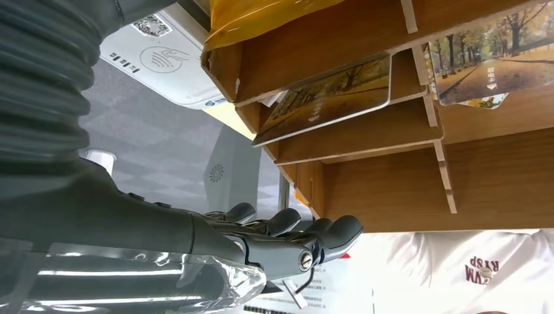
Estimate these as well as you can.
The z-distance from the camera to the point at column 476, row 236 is twenty-eight inches.
